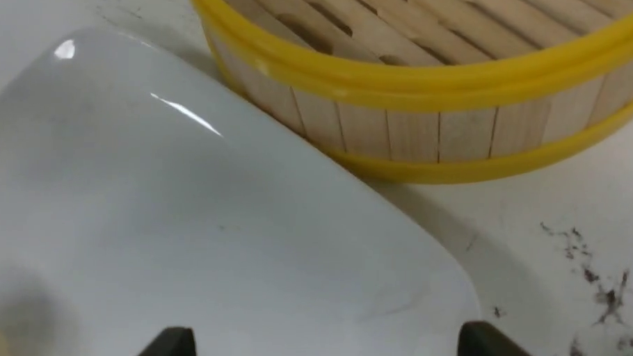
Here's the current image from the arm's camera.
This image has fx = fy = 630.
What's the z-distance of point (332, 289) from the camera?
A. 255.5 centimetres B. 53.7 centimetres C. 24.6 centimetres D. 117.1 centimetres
C. 24.6 centimetres
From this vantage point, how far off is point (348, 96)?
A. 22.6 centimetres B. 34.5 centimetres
A. 22.6 centimetres
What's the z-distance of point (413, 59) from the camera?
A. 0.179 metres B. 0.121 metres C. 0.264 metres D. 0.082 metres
C. 0.264 metres
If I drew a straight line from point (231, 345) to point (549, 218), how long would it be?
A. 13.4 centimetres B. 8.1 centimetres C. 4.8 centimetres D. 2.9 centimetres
A. 13.4 centimetres
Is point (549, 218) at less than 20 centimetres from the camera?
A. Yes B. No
B. No
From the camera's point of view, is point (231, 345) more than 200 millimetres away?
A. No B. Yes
B. Yes
